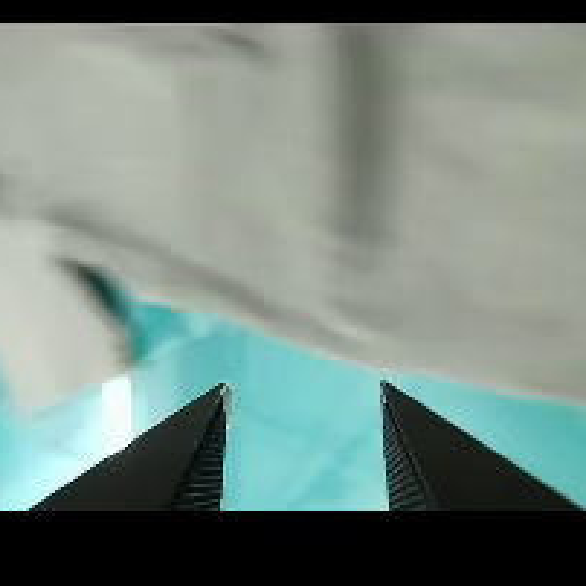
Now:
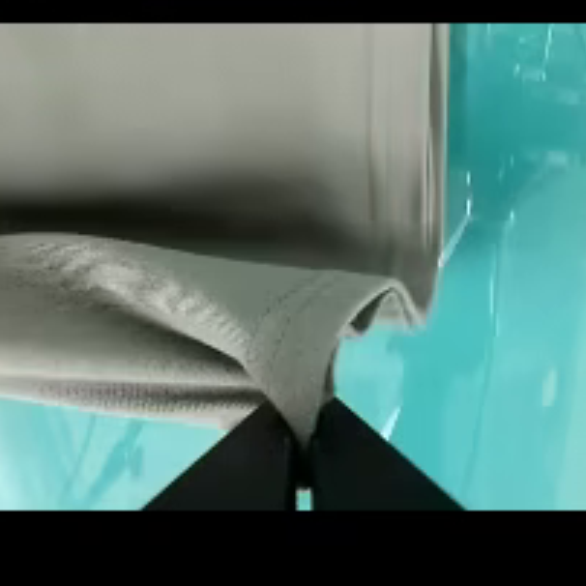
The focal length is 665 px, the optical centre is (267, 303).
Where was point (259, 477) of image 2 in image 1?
on the gripper
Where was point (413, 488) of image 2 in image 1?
on the gripper
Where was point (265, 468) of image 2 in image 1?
on the gripper
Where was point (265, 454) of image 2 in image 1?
on the gripper
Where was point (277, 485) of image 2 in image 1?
on the gripper
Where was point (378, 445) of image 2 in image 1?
on the gripper
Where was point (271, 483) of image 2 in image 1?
on the gripper
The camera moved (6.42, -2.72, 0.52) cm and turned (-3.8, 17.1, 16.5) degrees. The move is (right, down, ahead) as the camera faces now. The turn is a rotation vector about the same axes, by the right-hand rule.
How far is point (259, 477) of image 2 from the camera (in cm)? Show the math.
Match in image 1: it moves with the camera, so can't triangulate
Depth ≈ 11.4 cm
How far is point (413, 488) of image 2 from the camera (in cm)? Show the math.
Match in image 1: it moves with the camera, so can't triangulate
Depth ≈ 11.2 cm
